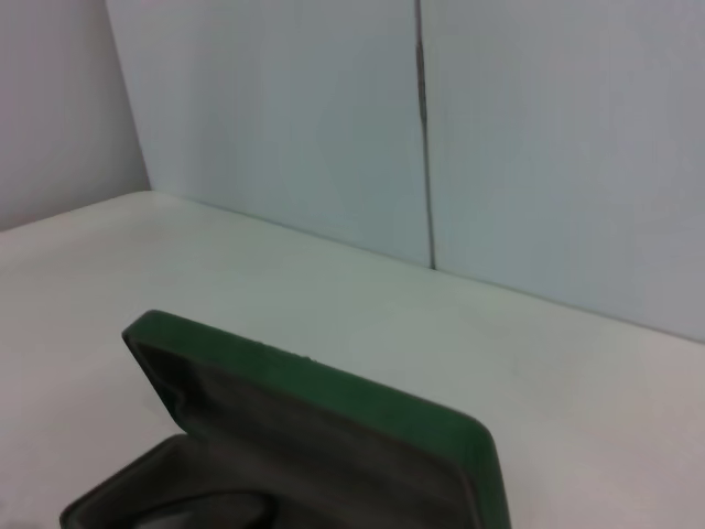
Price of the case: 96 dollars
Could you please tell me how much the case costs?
The case costs 96 dollars.

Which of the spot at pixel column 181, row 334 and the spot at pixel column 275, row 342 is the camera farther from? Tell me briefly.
The spot at pixel column 275, row 342 is deeper.

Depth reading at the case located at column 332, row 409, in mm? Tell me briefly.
Close to 201 mm.

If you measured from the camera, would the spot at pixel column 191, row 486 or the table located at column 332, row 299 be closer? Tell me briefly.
the spot at pixel column 191, row 486

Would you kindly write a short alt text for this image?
Open hinged case on a plain white surface beside pale panels.

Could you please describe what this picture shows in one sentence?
An open green case with a dark interior sits on a white surface in front of pale panels, with a dark, curved item partly visible inside it.

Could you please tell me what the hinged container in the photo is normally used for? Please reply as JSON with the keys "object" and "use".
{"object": "case", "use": "storing and protecting small items"}

